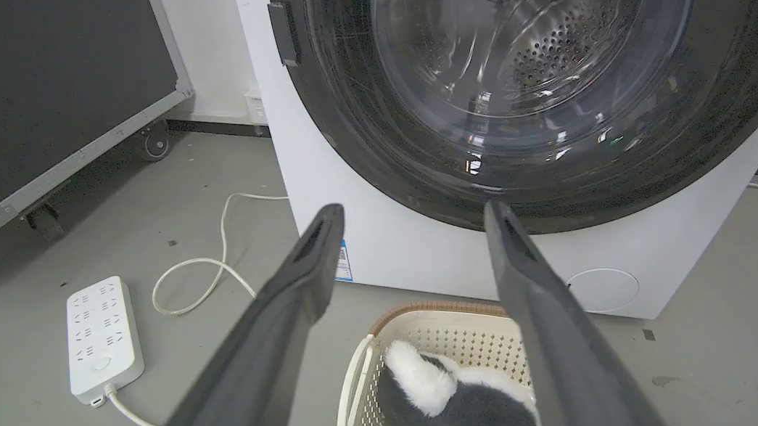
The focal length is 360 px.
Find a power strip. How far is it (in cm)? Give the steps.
Pixel: (104, 353)
Opposite edges: (68, 349), (137, 334)
Apparent size = √((137 − 68)² + (349 − 334)²) = 71 px
Actual size ≈ 11.0 cm
Distance = focal length × actual size ÷ apparent size = 360 × 11.0 ÷ 71 = 55.8 cm
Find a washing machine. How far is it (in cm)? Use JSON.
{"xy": [562, 77], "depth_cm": 41.2}
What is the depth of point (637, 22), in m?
0.360
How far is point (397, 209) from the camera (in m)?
0.519
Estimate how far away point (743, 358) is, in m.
0.552
